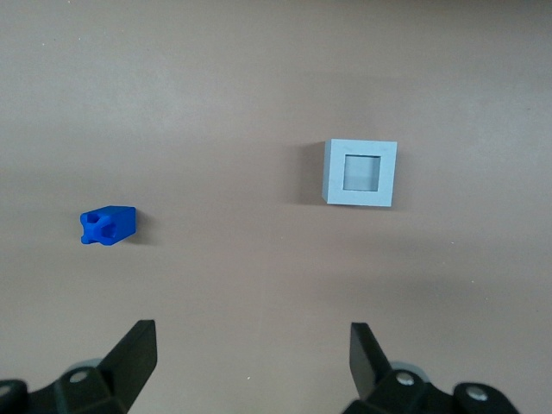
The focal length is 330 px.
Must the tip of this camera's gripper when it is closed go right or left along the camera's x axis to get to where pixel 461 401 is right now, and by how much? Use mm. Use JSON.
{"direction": "right", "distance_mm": 61}

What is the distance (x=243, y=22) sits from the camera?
1.663 ft

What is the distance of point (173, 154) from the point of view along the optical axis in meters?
0.54

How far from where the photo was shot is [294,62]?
51.5 centimetres

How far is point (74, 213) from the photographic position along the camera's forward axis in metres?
0.56

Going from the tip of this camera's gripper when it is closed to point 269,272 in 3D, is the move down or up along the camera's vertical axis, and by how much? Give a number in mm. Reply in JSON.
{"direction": "down", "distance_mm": 57}

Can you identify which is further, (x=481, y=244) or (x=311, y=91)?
(x=481, y=244)

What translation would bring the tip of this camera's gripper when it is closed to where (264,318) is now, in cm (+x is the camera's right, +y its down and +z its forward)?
(-1.8, 14.2, 42.9)

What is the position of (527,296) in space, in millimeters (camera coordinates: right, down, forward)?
(431, 155, 573)

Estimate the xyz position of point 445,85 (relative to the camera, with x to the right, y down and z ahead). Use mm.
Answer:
(261, -192, 519)

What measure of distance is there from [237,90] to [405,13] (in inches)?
11.13

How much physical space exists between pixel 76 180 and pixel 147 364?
1.688 ft

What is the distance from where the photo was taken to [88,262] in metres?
0.57

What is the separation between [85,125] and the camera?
0.53m

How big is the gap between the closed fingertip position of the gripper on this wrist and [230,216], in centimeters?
40.9

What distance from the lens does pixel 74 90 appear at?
525 mm

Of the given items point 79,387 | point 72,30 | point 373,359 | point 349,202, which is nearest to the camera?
point 79,387

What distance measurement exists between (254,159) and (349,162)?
0.517 ft

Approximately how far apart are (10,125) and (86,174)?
141 mm

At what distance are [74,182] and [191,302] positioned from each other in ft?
0.92

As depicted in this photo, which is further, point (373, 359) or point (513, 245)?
point (513, 245)

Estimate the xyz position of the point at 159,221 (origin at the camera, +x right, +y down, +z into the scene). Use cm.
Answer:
(-20.3, 2.3, 55.8)

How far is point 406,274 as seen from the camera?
56.8 cm

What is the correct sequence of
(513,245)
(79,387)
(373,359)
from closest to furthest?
(79,387)
(373,359)
(513,245)

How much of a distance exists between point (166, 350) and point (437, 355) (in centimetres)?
48.7

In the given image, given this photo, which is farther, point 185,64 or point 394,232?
point 394,232

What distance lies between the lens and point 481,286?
1.873ft
